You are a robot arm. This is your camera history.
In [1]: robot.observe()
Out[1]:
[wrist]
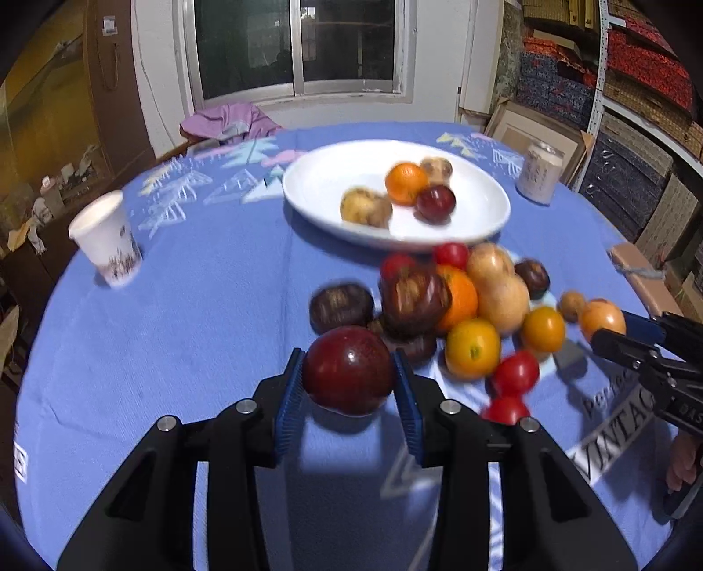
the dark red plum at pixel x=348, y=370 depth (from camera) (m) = 0.10
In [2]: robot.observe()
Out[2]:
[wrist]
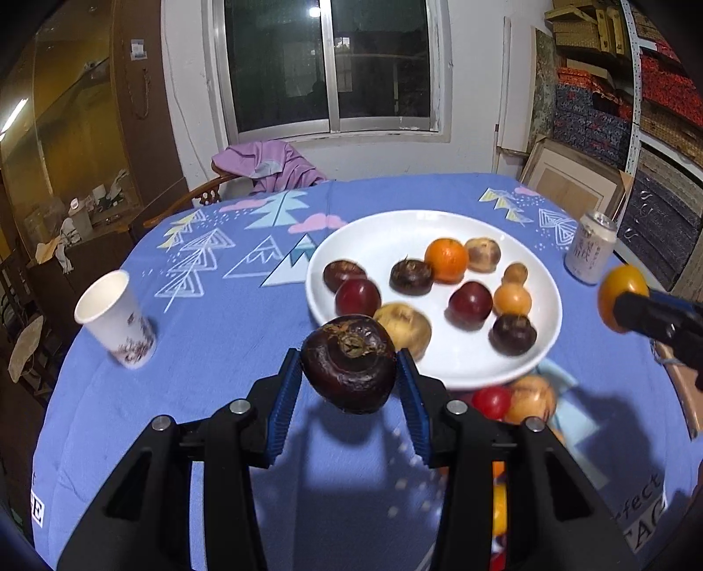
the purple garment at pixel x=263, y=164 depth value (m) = 0.92
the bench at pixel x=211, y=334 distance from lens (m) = 0.25
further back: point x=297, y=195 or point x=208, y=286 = point x=297, y=195
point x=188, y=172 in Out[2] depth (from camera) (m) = 1.12
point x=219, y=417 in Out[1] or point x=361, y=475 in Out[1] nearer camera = point x=219, y=417 in Out[1]
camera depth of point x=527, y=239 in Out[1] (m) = 0.26
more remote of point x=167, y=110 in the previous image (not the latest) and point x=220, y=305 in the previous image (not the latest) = point x=167, y=110 in the previous image (not the latest)
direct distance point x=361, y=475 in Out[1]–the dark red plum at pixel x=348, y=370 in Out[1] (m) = 0.08
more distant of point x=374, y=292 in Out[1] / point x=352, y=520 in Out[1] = point x=374, y=292 in Out[1]
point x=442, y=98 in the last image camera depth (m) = 1.08
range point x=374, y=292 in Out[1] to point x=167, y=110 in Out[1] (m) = 1.42
